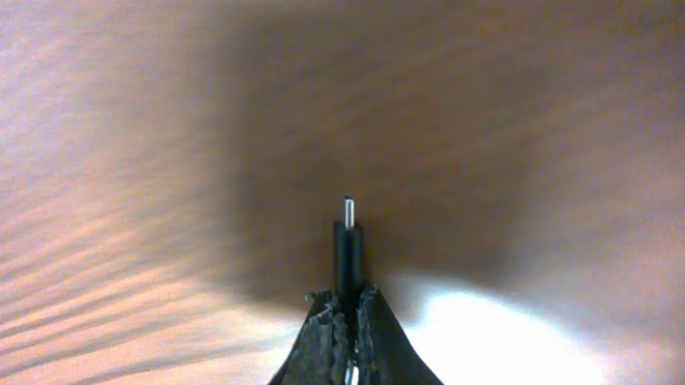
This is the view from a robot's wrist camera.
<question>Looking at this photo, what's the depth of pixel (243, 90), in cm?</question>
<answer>9.6</answer>
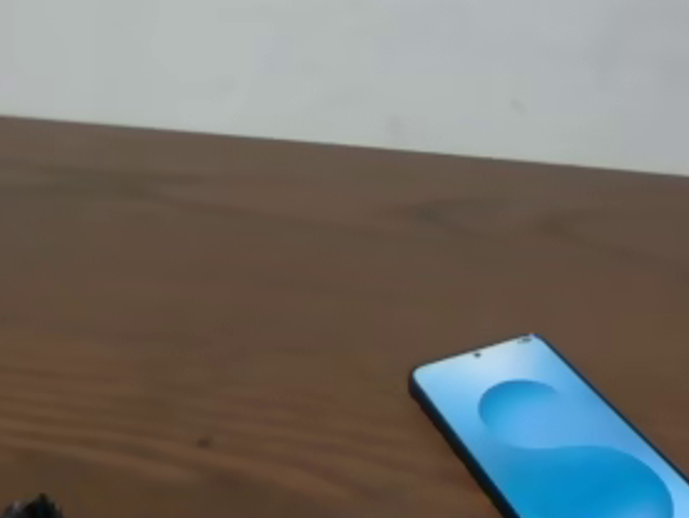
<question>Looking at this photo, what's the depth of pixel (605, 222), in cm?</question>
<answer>52.2</answer>
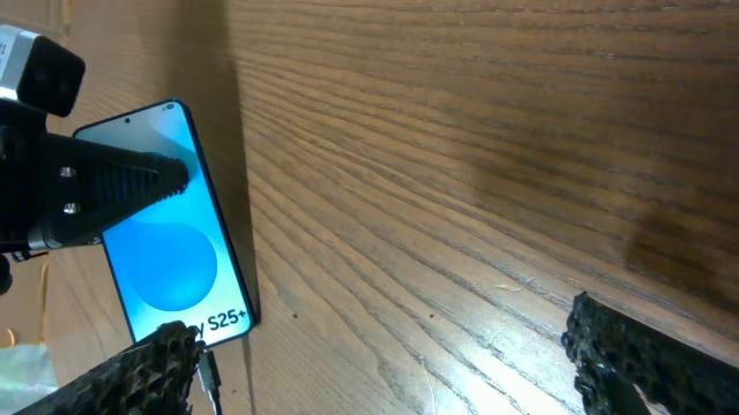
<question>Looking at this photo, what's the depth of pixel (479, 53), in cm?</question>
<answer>14.5</answer>
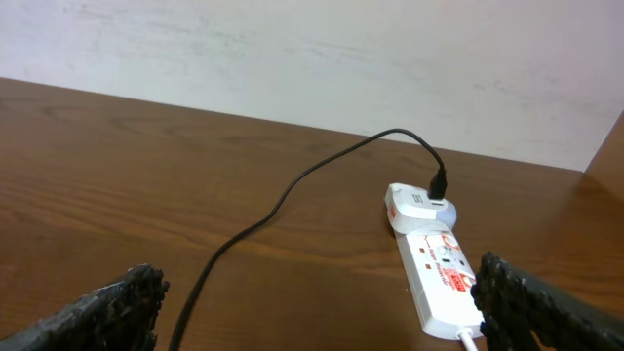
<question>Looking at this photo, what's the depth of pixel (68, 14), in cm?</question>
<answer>54.2</answer>
